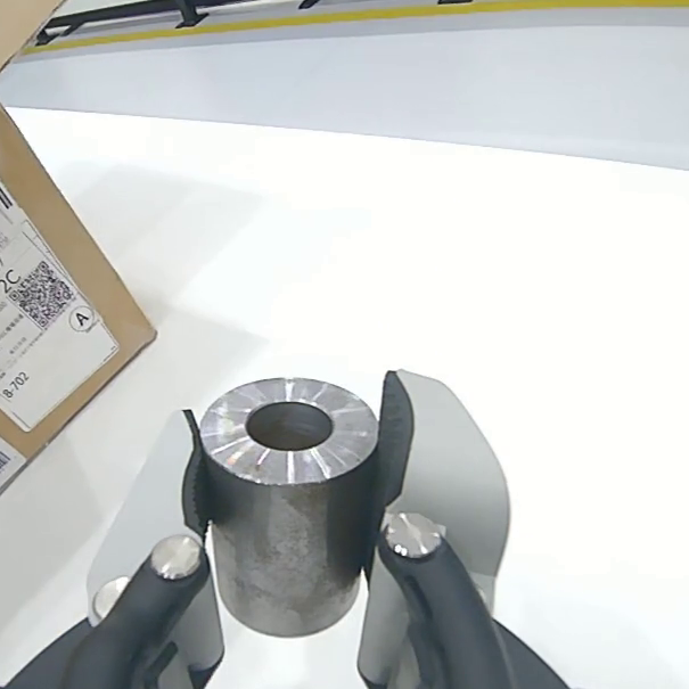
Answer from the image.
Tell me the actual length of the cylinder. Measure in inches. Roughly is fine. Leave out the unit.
2
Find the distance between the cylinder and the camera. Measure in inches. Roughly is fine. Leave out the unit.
4
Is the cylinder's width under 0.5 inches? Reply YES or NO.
NO
